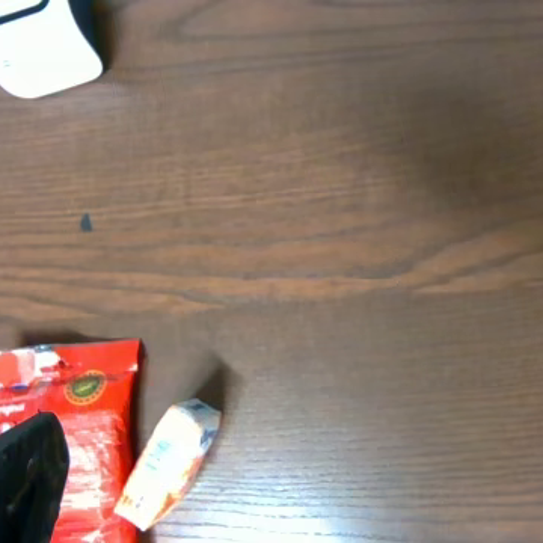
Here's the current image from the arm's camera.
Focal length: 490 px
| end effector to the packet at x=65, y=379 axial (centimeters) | 21.0 |
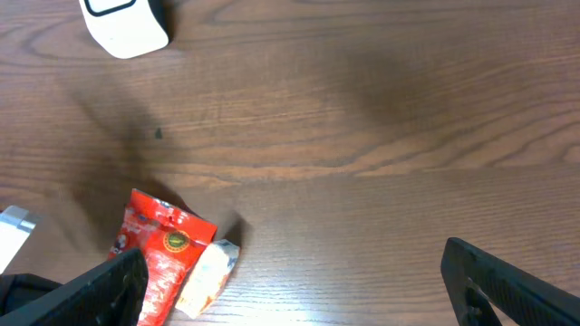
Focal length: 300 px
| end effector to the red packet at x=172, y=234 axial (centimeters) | 20.3 |
